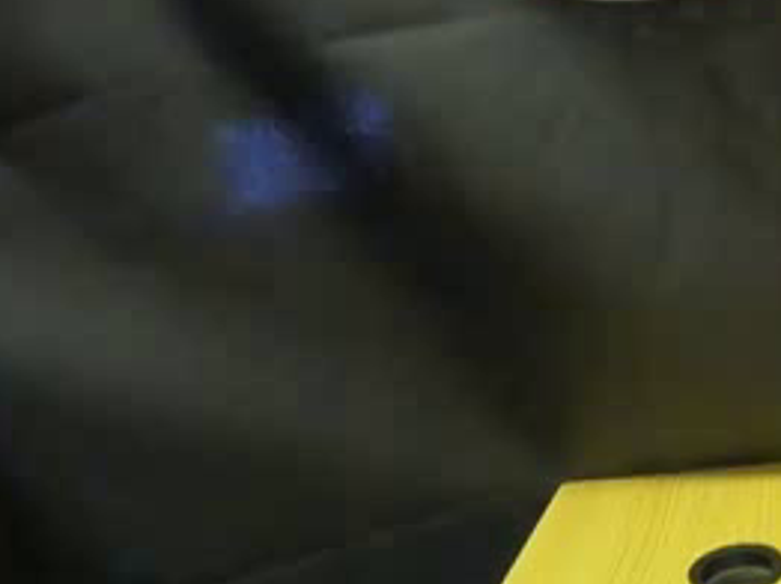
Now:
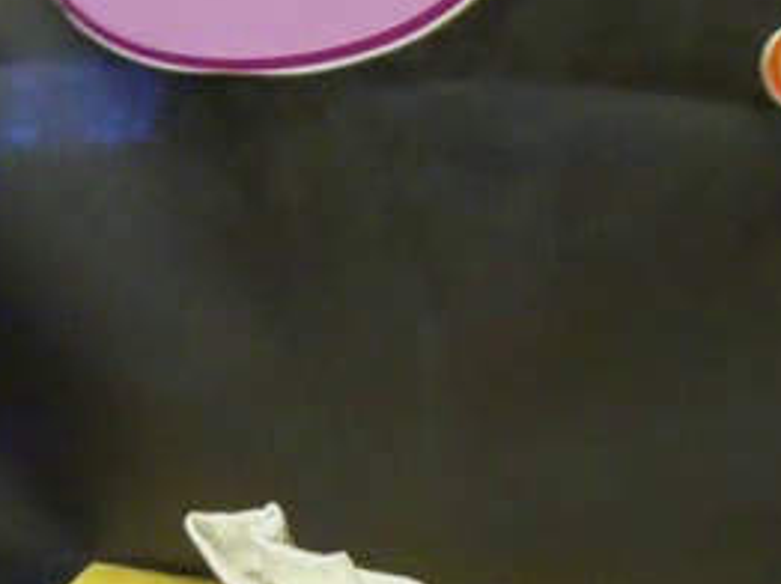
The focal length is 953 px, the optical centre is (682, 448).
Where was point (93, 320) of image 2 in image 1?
[583, 226]
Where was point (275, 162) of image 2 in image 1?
[742, 60]
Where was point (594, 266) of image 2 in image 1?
out of view
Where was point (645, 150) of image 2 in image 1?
out of view
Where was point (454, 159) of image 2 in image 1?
out of view
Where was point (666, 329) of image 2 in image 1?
out of view
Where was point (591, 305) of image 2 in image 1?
out of view
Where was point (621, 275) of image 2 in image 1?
out of view
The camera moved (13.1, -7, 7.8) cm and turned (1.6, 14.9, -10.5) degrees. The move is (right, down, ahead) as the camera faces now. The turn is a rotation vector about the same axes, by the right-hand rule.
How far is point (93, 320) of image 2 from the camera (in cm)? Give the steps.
Same point in image 1: (583, 226)
Lens distortion: too large to triangulate
Depth ~ 39.8 cm
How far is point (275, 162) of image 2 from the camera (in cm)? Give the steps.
Same point in image 1: (742, 60)
Lens distortion: too large to triangulate
Depth ~ 37.4 cm
